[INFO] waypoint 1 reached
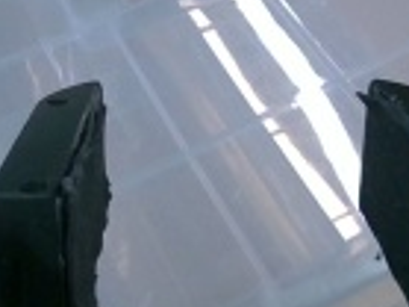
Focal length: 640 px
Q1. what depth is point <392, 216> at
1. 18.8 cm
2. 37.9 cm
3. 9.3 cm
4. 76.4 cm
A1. 3

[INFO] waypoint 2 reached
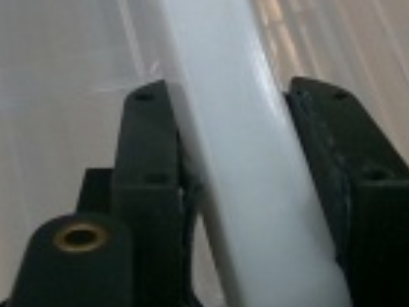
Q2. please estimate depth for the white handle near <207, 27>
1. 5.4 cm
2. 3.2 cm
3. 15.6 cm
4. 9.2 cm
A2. 4

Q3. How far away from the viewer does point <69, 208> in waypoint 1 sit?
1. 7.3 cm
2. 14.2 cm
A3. 1

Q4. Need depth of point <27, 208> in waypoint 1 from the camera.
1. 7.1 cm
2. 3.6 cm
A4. 1

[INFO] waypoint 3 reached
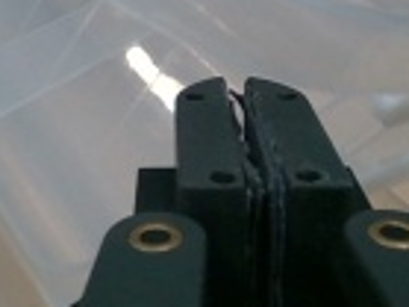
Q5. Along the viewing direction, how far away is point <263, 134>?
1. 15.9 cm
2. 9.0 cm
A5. 2

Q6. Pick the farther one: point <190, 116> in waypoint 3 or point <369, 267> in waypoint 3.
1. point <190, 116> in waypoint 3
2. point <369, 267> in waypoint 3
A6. 1

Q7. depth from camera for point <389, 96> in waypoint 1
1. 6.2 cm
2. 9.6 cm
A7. 2

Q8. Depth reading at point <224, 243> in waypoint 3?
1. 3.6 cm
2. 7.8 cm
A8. 2

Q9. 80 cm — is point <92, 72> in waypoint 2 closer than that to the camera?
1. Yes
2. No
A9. 1

